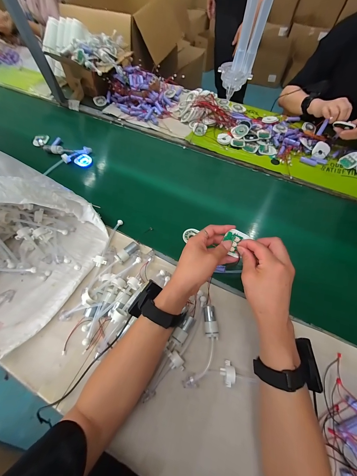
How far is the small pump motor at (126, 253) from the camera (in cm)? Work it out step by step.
Endpoints: (116, 260), (138, 244)
True span: about 6.6 cm
Span in pixels = sqrt((138 - 116)^2 + (260 - 244)^2) = 27 px
Focal length: about 190 px
Depth = focal length * true span / span in pixels = 190 * 6.6 / 27 = 46.4 cm
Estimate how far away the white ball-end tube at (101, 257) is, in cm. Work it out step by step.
Endpoints: (123, 222), (95, 266)
True span: about 12.8 cm
Span in pixels = sqrt((123 - 95)^2 + (266 - 222)^2) = 52 px
Depth = focal length * true span / span in pixels = 190 * 12.8 / 52 = 46.8 cm
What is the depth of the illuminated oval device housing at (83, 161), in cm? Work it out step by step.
Endpoints: (73, 161), (92, 161)
True span: about 6.4 cm
Span in pixels = 92 - 73 = 19 px
Depth = focal length * true span / span in pixels = 190 * 6.4 / 19 = 64.0 cm
